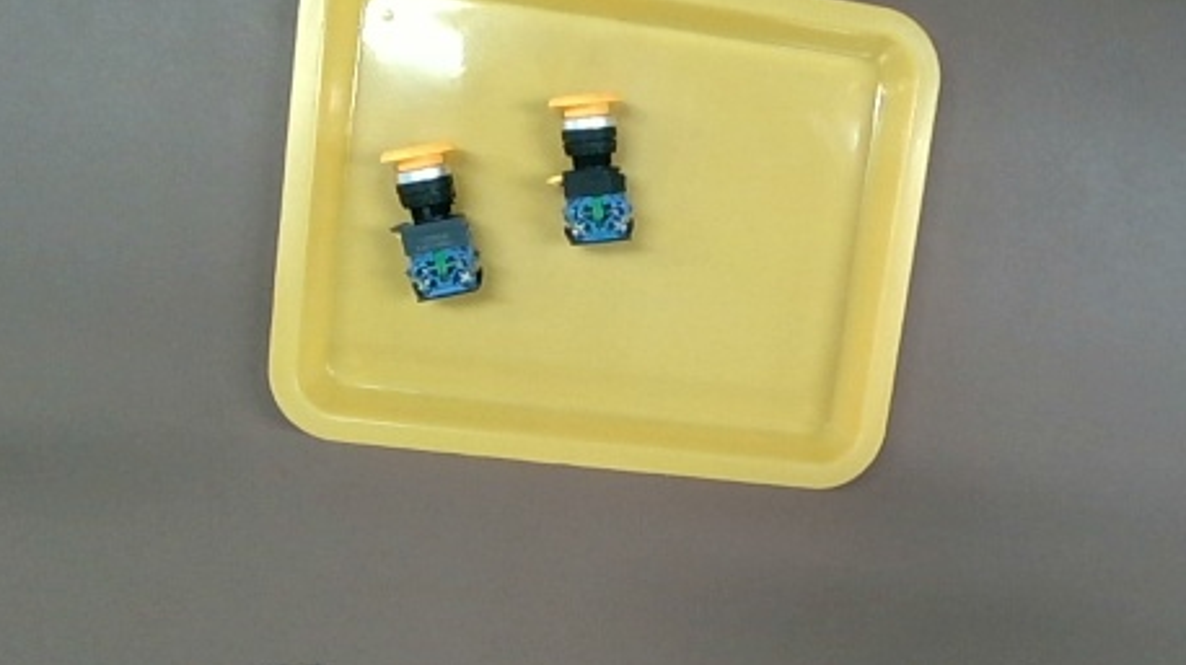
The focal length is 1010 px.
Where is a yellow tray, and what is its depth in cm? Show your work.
Location: (721, 342)
Endpoints: (286, 172), (909, 261)
Apparent span = √((909 − 286)² + (261 − 172)²) = 629 px
Actual span ≈ 33.5 cm
Distance from the camera = focal length × actual span / apparent span = 1010 × 33.5 / 629 = 53.8 cm
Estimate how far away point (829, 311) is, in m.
0.578
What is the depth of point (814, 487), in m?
0.568
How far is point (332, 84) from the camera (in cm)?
51.7
